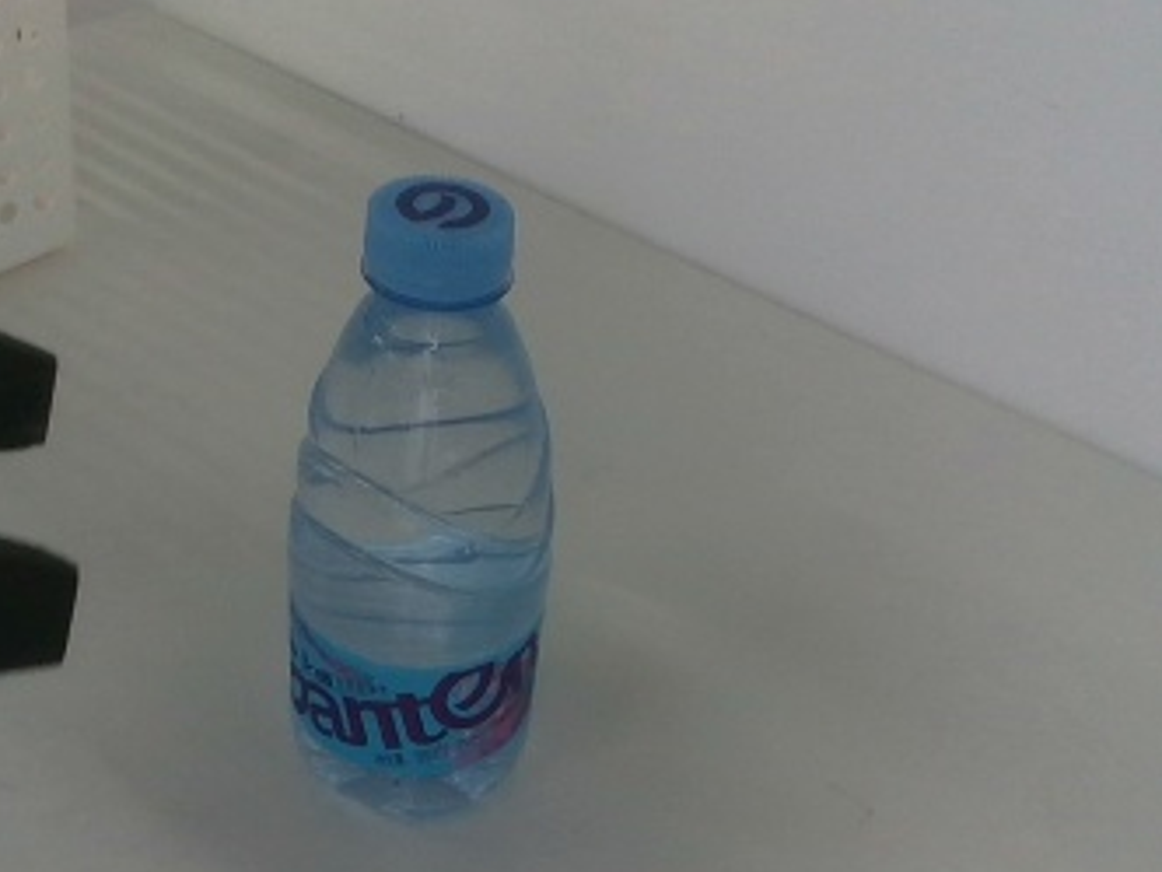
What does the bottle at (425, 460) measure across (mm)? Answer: 57
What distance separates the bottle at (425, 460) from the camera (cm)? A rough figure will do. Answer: 34
